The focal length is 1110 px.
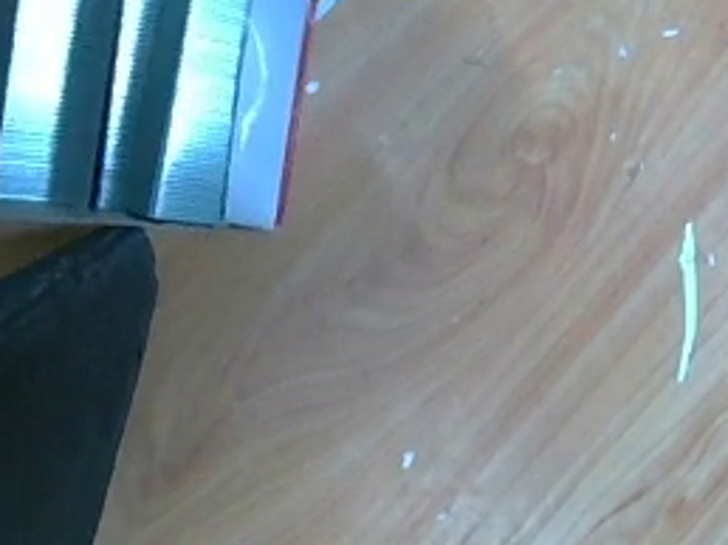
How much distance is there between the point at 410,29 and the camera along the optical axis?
0.17 m

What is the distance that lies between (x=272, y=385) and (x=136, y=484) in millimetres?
24

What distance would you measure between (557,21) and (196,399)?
9.0 centimetres

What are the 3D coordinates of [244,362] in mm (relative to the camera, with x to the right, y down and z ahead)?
(-18, 13, 171)

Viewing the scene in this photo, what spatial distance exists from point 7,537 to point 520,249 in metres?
0.11

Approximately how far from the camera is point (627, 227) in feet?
0.70

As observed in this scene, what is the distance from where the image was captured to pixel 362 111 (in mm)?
173

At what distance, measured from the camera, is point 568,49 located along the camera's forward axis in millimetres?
195

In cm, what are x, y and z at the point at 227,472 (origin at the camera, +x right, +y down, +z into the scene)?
(-2.0, 2.9, 17.3)

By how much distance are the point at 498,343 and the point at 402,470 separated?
28 mm

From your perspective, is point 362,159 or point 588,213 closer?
point 362,159

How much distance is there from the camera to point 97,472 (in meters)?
0.14

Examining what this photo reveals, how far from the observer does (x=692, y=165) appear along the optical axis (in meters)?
0.22

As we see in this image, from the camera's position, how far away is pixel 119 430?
0.15 metres

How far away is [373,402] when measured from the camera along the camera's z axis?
0.19 m

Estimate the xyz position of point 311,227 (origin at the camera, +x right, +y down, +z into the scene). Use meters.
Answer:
(-0.008, -0.007, 0.173)

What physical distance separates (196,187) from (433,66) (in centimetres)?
4.9

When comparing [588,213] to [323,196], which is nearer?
[323,196]

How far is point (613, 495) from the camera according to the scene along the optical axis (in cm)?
22.6

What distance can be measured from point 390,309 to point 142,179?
5.3 cm
